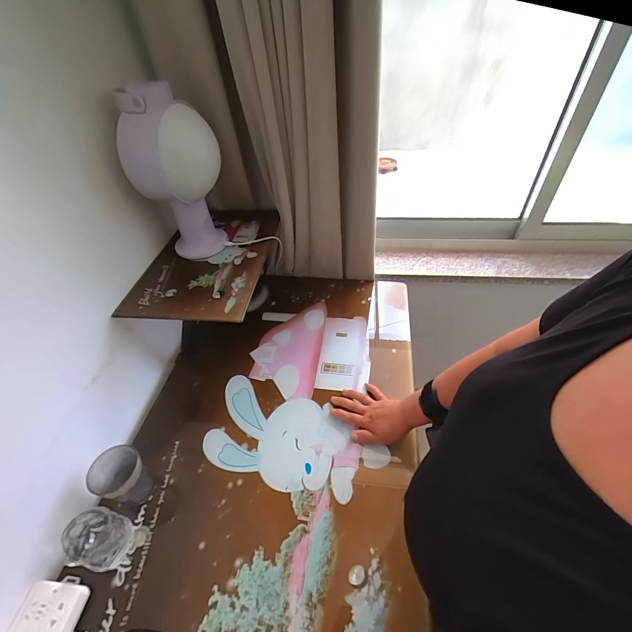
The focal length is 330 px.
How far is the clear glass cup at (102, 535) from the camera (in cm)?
50.4
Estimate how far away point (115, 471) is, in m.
0.523
